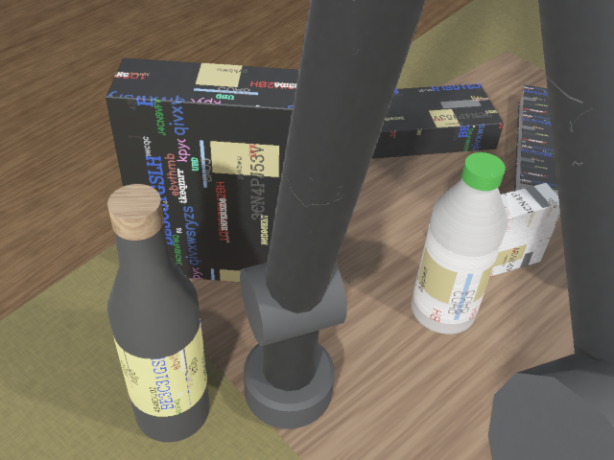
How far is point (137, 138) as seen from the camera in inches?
21.47

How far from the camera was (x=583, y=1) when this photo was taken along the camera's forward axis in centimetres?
11.8

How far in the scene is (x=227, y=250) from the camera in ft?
2.074

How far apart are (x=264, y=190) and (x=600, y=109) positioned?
467 mm

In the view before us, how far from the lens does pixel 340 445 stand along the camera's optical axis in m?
0.551

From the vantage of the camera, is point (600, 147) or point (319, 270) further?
point (319, 270)

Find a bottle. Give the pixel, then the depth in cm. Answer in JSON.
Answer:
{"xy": [460, 247], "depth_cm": 55.2}

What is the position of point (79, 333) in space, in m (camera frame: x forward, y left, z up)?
(0.615, 0.201, -0.091)

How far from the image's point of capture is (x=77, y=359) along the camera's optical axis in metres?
0.596

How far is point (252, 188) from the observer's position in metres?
0.576

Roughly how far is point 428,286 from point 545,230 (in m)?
0.142

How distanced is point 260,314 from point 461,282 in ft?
0.655

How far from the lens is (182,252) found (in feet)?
2.091

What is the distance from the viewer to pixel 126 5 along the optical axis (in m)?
2.519

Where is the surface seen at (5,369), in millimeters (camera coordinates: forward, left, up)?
(587, 254, -117)

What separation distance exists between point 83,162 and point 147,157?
56.53 inches

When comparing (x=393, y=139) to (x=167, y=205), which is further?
(x=393, y=139)

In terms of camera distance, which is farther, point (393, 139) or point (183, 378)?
point (393, 139)
